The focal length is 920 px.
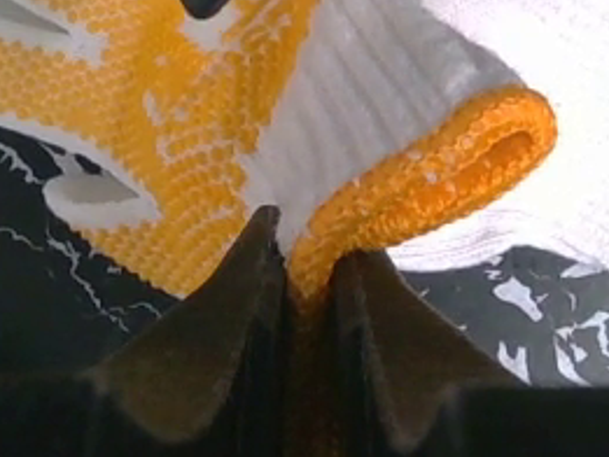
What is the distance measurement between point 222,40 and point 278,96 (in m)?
0.040

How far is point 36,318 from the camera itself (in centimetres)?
28.7

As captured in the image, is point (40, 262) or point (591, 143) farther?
point (40, 262)

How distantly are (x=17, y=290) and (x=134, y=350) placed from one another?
209mm

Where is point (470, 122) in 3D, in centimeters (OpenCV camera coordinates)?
(2.1, -1.3, 11.2)

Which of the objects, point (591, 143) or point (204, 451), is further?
point (591, 143)

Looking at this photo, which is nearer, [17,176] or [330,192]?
[330,192]

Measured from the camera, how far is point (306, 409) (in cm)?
12.3

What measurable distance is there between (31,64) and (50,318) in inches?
3.31

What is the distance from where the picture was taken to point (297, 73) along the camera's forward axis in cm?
15.7

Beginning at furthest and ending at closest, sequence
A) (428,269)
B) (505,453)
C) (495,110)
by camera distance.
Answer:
(428,269), (495,110), (505,453)

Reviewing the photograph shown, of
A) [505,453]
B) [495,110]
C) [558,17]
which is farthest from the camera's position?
[558,17]

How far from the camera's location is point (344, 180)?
0.124 metres

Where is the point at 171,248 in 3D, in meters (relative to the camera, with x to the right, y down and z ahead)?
(-0.031, 0.004, 0.217)

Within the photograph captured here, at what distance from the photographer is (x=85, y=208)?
0.764ft

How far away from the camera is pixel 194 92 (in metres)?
0.197

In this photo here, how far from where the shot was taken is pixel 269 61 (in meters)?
0.175

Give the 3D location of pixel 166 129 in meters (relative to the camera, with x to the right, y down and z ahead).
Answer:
(-0.031, -0.023, 0.207)

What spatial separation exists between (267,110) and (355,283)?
6.4 centimetres

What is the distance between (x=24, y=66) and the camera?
0.792 ft

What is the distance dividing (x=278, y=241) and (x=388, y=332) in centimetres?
3.7

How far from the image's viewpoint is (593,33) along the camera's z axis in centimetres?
22.3
